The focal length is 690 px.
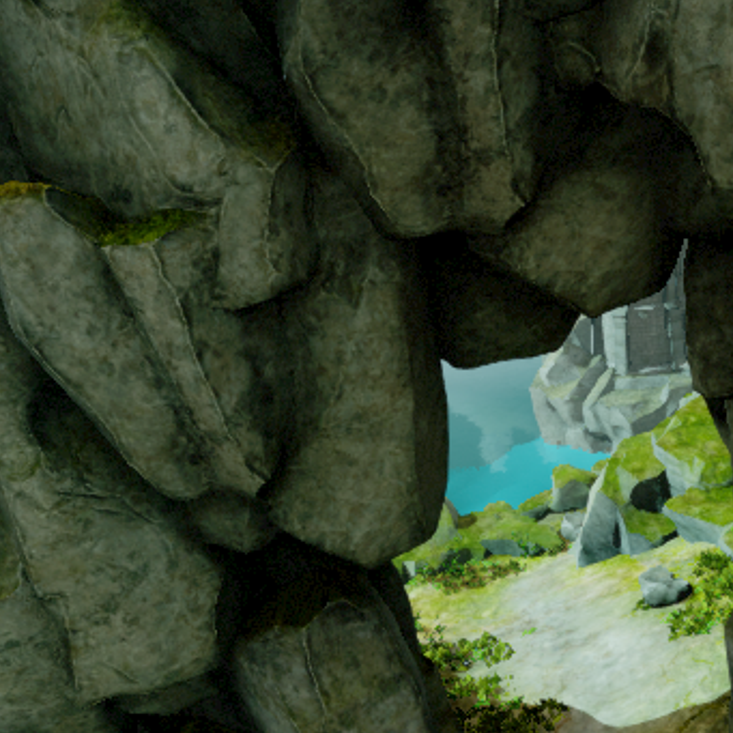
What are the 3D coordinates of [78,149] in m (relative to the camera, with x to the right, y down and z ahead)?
(-2.56, -1.86, 6.84)

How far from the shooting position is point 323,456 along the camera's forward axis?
793cm

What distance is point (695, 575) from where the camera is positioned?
639 inches

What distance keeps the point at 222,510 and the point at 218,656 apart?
6.99 ft

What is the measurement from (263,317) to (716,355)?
16.6ft

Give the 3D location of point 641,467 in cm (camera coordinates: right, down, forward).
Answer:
(886, 332, 2122)

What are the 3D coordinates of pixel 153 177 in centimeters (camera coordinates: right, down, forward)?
(-183, -157, 655)

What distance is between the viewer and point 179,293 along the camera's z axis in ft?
21.1

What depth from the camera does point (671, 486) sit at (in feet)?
67.5

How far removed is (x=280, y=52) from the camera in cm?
653

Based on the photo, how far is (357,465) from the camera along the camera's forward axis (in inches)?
316

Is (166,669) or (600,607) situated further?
(600,607)

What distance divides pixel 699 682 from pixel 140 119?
41.1ft

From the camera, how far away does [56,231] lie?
6557 millimetres

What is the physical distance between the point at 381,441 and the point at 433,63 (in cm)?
384

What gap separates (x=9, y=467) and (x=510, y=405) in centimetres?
7375

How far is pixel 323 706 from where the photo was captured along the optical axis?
885 centimetres

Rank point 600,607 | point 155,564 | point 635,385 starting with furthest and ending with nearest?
point 635,385 → point 600,607 → point 155,564

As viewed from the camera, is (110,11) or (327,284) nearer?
(110,11)

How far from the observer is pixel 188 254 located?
6434 mm

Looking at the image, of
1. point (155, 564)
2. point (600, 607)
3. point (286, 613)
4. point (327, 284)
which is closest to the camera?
point (327, 284)

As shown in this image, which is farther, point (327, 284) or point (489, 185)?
point (327, 284)

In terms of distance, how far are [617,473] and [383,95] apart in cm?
1821
